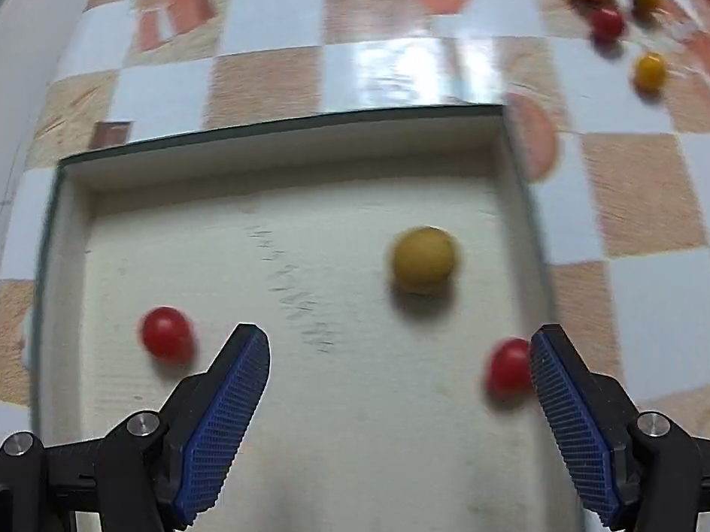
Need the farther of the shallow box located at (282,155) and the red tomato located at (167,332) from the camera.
the shallow box
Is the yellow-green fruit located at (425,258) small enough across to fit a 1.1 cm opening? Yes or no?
no
